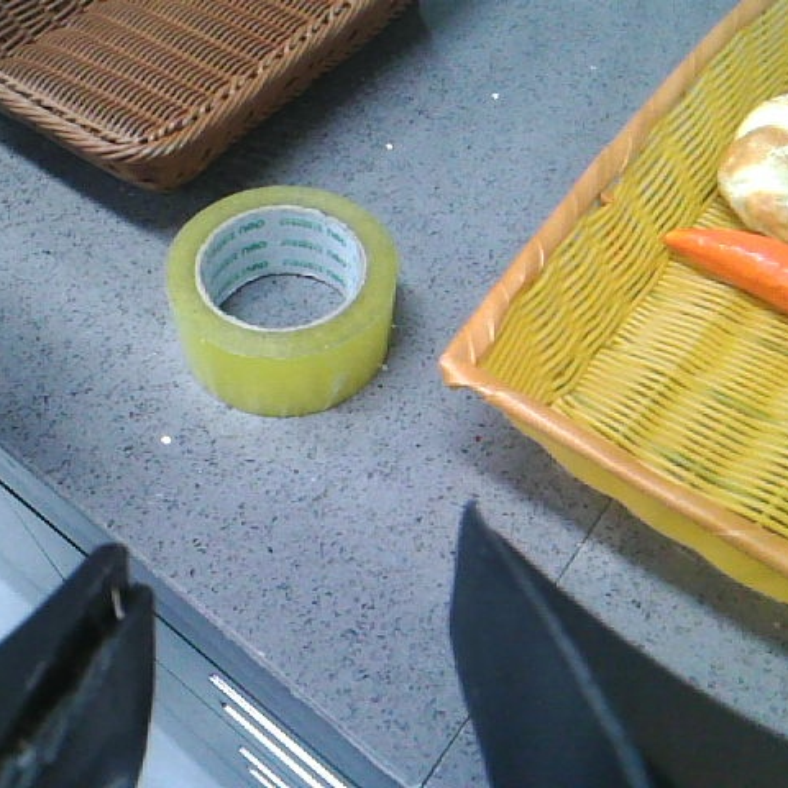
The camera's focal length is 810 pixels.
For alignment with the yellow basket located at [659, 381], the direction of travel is right.
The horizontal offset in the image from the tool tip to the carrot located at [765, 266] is 22.5 cm to the right.
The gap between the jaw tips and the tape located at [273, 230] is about 31.8 cm.
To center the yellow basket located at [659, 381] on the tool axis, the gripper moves 16.9 cm to the right and 6.4 cm down.
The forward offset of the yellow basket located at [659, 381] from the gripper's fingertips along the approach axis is 25.3 cm.
